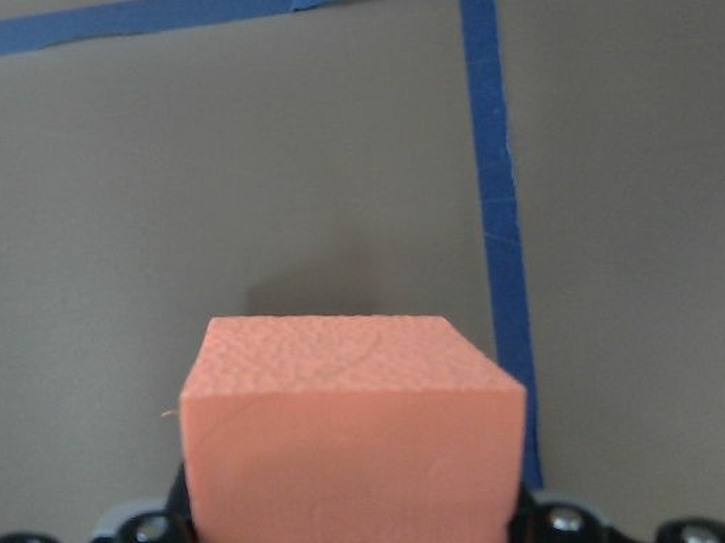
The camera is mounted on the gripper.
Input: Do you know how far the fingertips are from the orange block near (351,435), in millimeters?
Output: Estimated at 54 millimeters.
